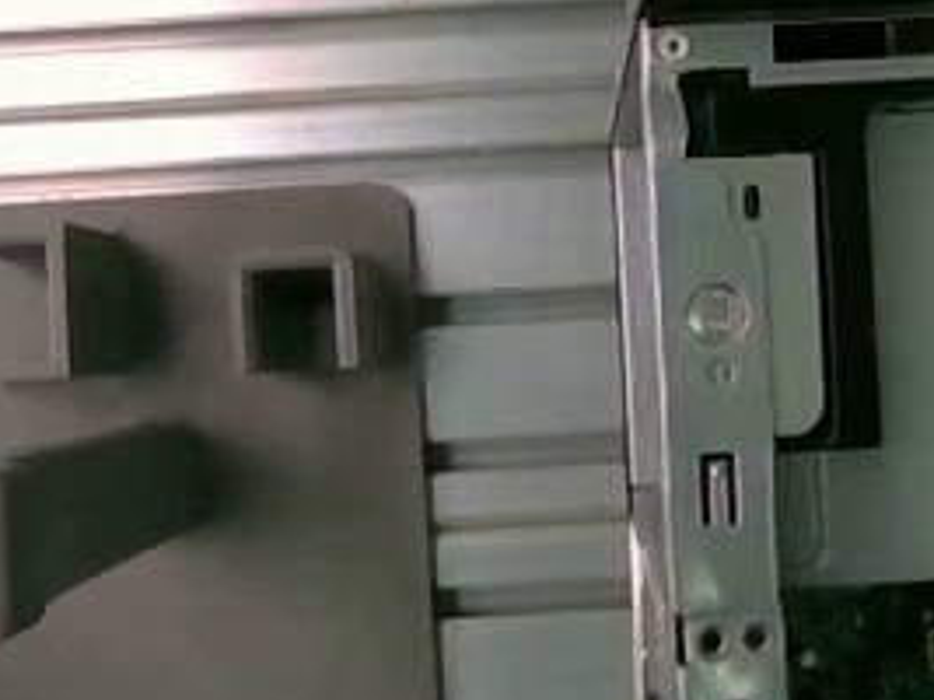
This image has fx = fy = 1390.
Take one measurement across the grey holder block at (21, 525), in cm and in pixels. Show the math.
True size ≈ 2.9 cm
Opposite edges: (9, 464), (40, 619)
Size in pixels = √((40 − 9)² + (619 − 464)²) = 158 px
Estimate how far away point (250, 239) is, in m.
0.374
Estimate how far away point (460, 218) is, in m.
0.381
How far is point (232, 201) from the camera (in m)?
0.375
